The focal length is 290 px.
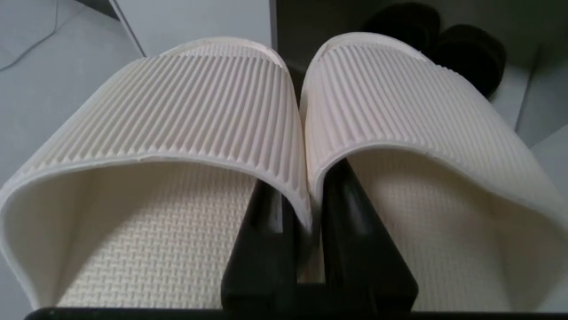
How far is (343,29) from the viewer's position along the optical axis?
1.685 feet

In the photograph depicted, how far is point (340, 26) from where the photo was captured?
0.513 meters

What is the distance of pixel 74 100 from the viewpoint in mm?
955

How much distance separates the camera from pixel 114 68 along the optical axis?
1.027 metres
